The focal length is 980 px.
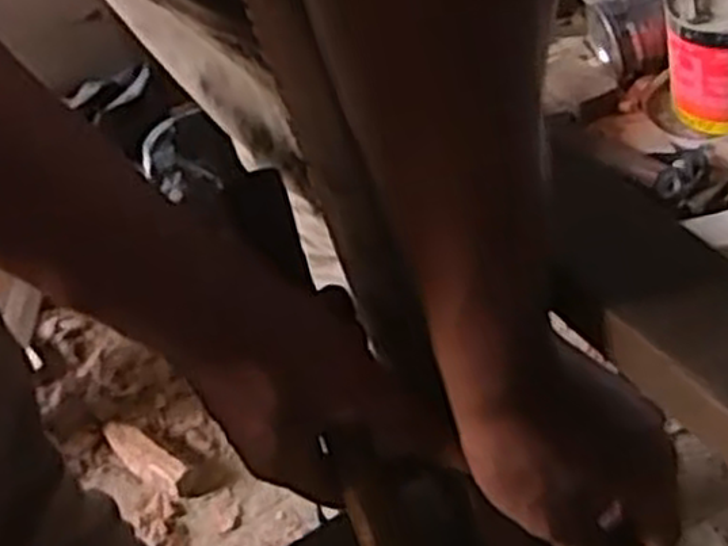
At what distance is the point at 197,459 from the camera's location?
99.7 centimetres

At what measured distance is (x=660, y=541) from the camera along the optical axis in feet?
1.29

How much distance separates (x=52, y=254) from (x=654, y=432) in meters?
0.23

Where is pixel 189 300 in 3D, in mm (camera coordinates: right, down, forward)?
(-56, 9, 344)

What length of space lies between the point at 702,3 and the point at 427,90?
3.111ft

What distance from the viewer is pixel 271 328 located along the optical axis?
372 millimetres

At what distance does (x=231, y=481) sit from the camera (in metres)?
0.98

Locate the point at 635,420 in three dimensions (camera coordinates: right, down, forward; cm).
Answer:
(10.7, 5.9, 37.6)

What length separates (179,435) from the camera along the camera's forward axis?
3.373ft

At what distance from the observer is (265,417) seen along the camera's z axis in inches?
14.82

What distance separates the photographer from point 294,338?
38.0 centimetres

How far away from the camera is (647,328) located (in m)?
0.31

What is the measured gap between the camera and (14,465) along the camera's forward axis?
45.7 centimetres

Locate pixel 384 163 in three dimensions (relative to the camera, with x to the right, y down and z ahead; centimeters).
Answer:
(0.8, -3.5, 31.6)
